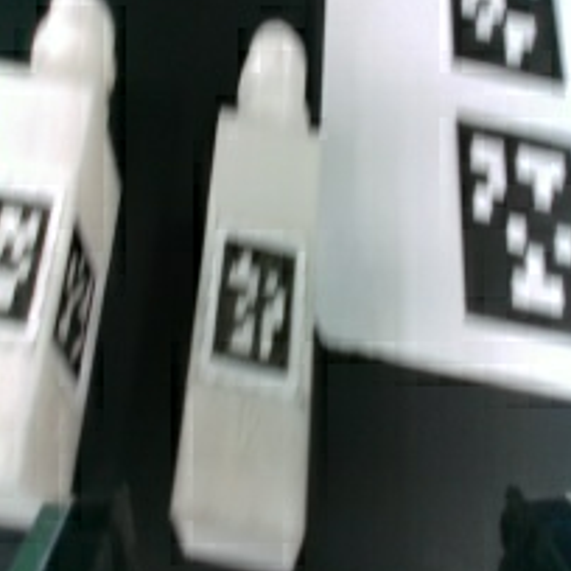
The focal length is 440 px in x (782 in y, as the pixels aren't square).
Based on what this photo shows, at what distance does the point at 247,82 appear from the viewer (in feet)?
0.473

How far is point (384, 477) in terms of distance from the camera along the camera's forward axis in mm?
137

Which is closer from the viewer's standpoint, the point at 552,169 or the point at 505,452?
the point at 505,452

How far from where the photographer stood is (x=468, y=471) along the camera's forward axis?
0.459 ft

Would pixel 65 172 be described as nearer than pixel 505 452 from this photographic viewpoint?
Yes

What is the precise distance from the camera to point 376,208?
0.528 feet

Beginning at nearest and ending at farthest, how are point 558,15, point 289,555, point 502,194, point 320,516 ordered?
point 289,555 < point 320,516 < point 502,194 < point 558,15

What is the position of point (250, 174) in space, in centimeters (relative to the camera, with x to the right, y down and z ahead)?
(-1.0, -1.8, 12.6)

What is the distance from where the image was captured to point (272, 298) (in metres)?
0.117

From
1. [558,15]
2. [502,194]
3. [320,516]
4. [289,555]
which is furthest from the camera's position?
[558,15]

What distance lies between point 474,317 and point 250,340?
8.4cm

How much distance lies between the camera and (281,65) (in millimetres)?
144

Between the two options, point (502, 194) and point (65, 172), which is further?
point (502, 194)

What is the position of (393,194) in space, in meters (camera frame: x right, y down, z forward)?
(0.040, -0.019, 0.163)

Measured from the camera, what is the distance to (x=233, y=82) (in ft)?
0.560

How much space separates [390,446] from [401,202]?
5.2cm

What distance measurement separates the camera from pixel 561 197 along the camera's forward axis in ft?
0.553

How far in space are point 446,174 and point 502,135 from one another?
0.088 ft

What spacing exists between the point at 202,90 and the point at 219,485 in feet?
0.313

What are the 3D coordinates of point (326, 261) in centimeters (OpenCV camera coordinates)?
(1.4, -0.5, 15.4)

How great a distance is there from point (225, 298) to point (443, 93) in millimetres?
109

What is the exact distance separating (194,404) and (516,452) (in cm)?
10.4

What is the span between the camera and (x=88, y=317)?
0.442ft
